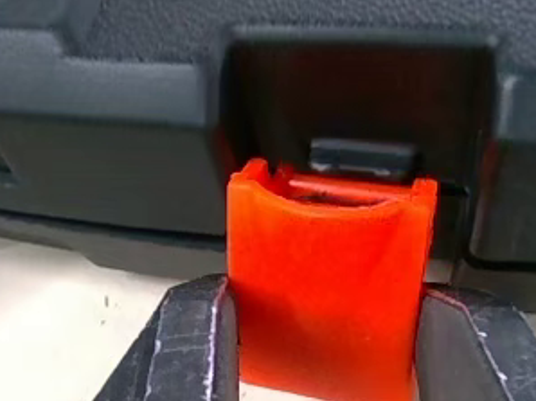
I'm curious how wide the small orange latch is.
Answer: 2.7 cm
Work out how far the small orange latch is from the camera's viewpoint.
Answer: 9.6 cm
